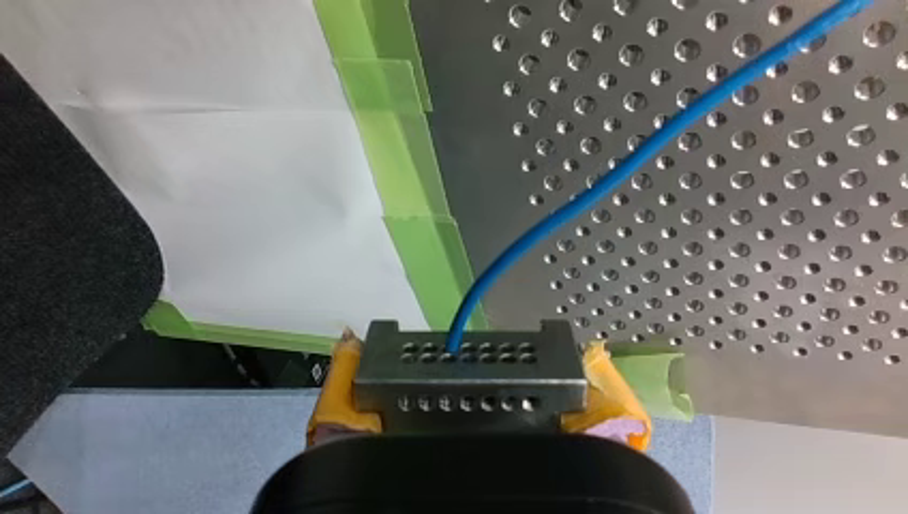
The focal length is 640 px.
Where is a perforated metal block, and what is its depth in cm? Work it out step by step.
Pixel: (500, 388)
Edge pixels: (358, 376), (583, 376)
Apparent span = 583 - 358 = 225 px
Physical span ~ 4.0 cm
Distance from the camera = focal length * physical span / apparent span = 640 * 4.0 / 225 = 11.4 cm
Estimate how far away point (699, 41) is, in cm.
23.5
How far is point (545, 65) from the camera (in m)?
0.261
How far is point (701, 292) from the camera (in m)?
0.324
